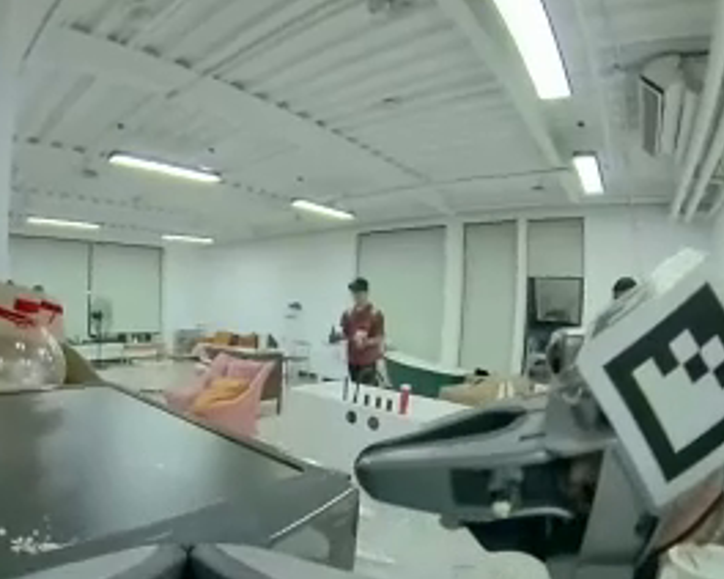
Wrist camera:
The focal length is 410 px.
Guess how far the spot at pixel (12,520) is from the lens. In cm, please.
17.8 cm
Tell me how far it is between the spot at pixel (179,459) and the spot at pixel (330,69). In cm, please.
301.4 cm
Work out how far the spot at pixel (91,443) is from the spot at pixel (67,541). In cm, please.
19.9 cm
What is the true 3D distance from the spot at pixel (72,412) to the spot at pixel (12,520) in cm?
29.3 cm
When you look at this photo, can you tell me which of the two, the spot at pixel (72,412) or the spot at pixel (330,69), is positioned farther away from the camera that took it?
The spot at pixel (330,69)
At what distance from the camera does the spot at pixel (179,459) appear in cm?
34.5 cm
